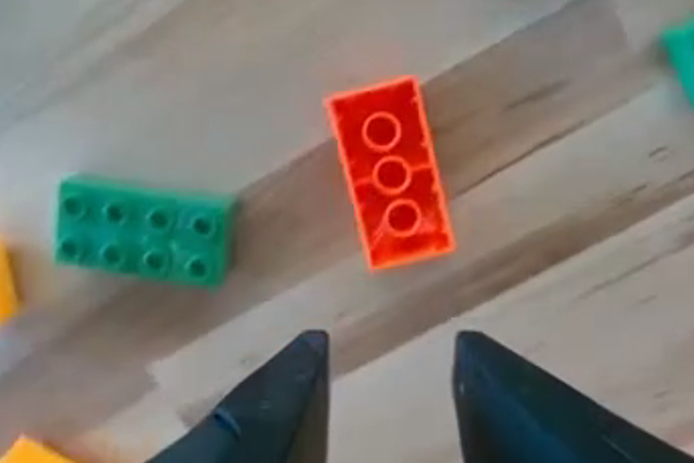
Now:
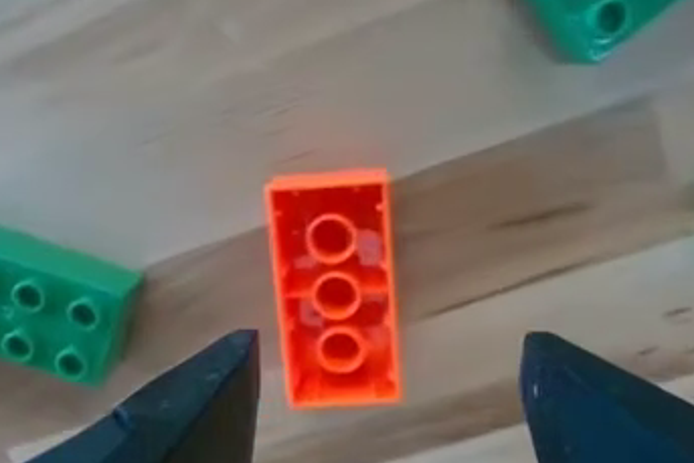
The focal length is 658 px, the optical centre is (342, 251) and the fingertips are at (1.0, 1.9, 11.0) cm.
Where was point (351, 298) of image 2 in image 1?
[404, 175]
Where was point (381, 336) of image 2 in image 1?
[432, 202]
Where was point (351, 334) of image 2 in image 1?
[409, 204]
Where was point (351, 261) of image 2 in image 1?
[399, 146]
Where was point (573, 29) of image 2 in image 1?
out of view
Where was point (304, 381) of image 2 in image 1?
[379, 246]
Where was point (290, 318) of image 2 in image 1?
[360, 200]
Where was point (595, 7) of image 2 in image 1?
out of view
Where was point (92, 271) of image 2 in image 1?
[202, 197]
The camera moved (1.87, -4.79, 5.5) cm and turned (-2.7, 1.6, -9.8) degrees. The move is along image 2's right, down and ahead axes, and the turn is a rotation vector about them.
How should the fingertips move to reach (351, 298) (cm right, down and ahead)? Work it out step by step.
Same point in image 1: (404, 175)
Lens distortion: small
Without the rotation = (404, 175) rotated by (2.7, -1.6, 9.8) degrees = (401, 154)
Shift in y = 154 - 298 = -144 px
Pixels from centre = 154 - 251 = -97 px
Depth = (focal length * move down - pixels from centre * move ahead) / shift = (658 * (-4.79) - (-97) * 5.5) / (-144) = (-3151.82 - (-533.5)) / (-144) = -2618.32 / (-144) = 18.2 cm
Right of the camera = (x - centre x) * depth / focal length = (351 - 342) * 18.2 / 658 = 0.2 cm
Down from the camera = (y - centre y) * depth / focal length = (298 - 251) * 18.2 / 658 = 1.3 cm
From the fingertips = (right, down, depth) - fingertips = (0.2, 1.3, 18.2) - (1.0, 1.9, 11.0) = (-0.8, -0.6, 7.2) cm
Between the fingers? no
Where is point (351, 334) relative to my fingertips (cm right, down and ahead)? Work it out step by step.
Same point in image 1: (409, 204)
Lens distortion: small
Without the rotation = (409, 204) rotated by (2.7, -1.6, 9.8) degrees = (400, 184)
Shift in y = 184 - 334 = -150 px
Pixels from centre = 184 - 251 = -67 px
Depth = (focal length * move down - pixels from centre * move ahead) / shift = (658 * (-4.79) - (-67) * 5.5) / (-150) = (-3151.82 - (-368.5)) / (-150) = -2783.32 / (-150) = 18.6 cm
Right of the camera = (x - centre x) * depth / focal length = (351 - 342) * 18.6 / 658 = 0.3 cm
Down from the camera = (y - centre y) * depth / focal length = (334 - 251) * 18.6 / 658 = 2.3 cm
From the fingertips = (right, down, depth) - fingertips = (0.3, 2.3, 18.6) - (1.0, 1.9, 11.0) = (-0.7, 0.4, 7.6) cm
Between the fingers? no
